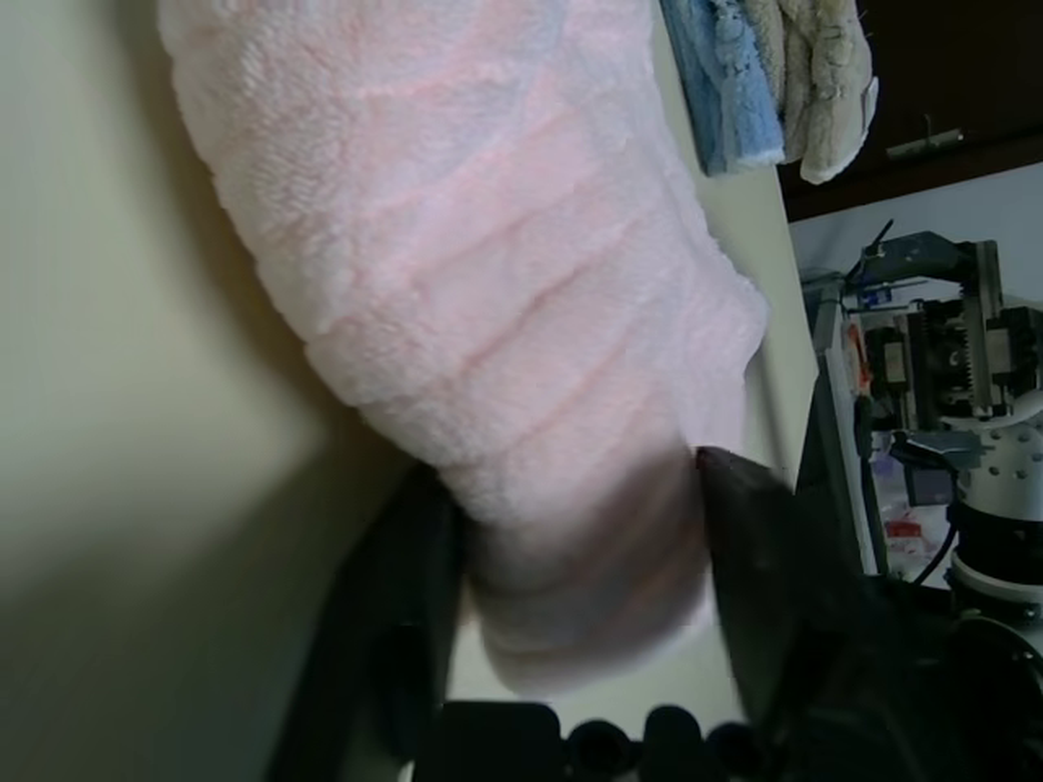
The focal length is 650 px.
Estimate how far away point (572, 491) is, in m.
0.10
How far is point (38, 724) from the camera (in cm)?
7.4
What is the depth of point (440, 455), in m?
0.10
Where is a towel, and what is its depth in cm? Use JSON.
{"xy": [737, 129], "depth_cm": 36.5}
